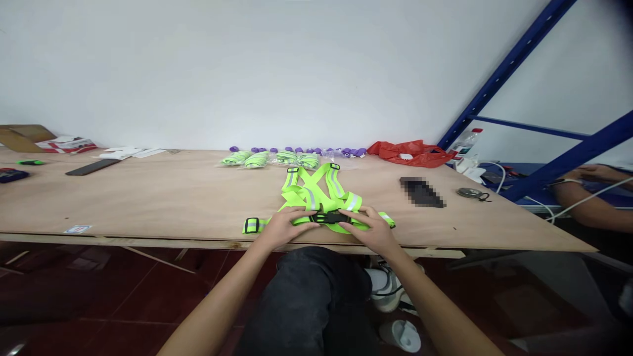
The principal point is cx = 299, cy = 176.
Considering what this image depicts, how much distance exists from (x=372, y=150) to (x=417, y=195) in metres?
0.383

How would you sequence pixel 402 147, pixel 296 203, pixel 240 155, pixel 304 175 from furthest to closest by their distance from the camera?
pixel 402 147 → pixel 240 155 → pixel 304 175 → pixel 296 203

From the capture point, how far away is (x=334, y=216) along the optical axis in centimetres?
35.6

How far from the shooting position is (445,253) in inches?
17.87

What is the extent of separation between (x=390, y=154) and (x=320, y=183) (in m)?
0.422

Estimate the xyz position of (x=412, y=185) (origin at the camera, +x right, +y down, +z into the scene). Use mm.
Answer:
(366, 38, 495)

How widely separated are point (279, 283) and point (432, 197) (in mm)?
524

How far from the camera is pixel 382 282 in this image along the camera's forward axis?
53.6 centimetres

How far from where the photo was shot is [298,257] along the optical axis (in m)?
0.362

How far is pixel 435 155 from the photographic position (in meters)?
0.710

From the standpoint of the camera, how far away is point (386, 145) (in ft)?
2.308

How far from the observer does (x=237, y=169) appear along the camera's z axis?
0.636m

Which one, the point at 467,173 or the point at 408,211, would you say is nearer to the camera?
the point at 408,211

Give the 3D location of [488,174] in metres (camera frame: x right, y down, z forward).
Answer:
(0.887, -0.013, 0.719)

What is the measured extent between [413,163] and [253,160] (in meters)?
0.716

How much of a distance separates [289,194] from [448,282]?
148.8 cm

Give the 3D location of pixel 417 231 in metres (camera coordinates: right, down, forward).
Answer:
(0.297, 0.182, 0.386)

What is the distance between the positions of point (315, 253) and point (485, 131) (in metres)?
0.989

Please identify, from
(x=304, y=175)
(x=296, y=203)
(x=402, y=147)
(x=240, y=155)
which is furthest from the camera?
(x=402, y=147)

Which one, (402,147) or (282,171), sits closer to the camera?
(282,171)

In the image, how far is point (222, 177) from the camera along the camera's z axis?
1.899 feet

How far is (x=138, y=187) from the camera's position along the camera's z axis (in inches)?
20.69

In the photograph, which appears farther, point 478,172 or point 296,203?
point 478,172
